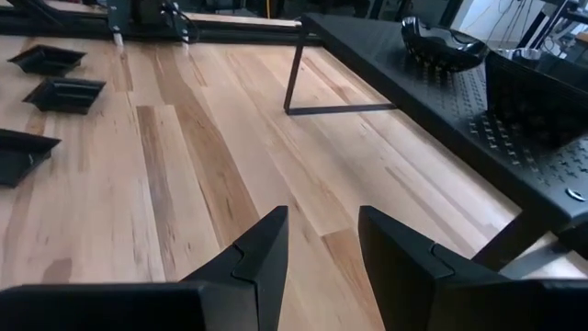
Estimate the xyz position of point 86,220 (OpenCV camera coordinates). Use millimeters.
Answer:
(-175, 42, 239)

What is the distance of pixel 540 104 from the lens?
0.195 m

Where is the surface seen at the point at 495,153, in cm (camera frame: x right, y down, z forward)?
(11.6, -0.9, 17.8)

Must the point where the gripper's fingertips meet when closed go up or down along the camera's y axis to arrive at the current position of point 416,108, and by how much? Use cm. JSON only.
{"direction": "up", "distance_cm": 6.3}

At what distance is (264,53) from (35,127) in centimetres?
39.9

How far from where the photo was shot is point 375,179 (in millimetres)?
359

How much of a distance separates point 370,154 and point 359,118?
9.3cm

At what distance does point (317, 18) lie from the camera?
34.0 centimetres

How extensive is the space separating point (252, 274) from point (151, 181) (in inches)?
10.28

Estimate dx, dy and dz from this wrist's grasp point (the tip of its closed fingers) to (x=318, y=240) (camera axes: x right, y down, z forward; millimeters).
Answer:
(4, 47, 163)

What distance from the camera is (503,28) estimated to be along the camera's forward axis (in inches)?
150.34

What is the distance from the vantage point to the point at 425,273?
0.061 meters

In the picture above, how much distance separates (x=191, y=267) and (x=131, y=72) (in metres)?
0.343

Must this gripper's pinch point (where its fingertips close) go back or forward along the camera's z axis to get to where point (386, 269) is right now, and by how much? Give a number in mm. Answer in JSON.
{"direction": "back", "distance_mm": 29}

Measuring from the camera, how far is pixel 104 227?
237mm

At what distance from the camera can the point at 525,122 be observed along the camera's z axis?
0.212 metres

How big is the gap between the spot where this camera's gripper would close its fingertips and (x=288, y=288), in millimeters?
144

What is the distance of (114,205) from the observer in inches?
10.03

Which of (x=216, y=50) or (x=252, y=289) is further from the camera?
(x=216, y=50)

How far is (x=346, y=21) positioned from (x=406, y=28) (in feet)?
0.297

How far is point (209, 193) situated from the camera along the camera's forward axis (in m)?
0.288

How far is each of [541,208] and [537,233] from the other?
0.59 inches

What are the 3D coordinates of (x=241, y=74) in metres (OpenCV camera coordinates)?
(-0.104, -0.158, 0.502)

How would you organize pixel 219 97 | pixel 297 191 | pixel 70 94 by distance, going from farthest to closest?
pixel 219 97 → pixel 70 94 → pixel 297 191

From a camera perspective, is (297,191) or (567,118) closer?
(567,118)

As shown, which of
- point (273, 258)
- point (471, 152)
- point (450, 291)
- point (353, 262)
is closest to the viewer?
point (450, 291)
